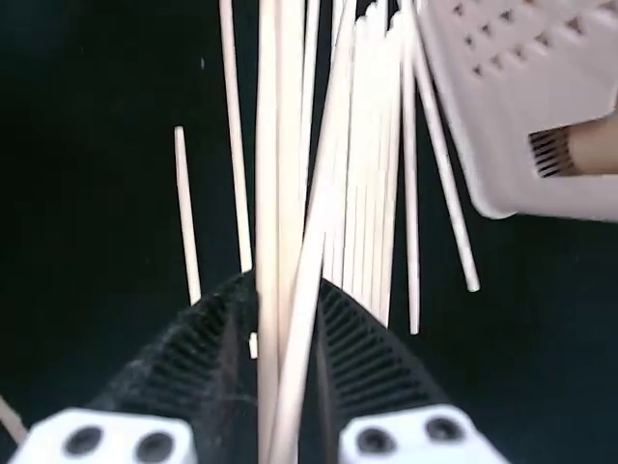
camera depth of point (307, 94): 23.6 centimeters.
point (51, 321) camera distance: 22.5 centimeters.
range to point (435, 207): 25.6 centimeters.
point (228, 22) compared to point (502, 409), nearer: Point (228, 22).
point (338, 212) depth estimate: 24.5 centimeters.
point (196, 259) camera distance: 23.4 centimeters.
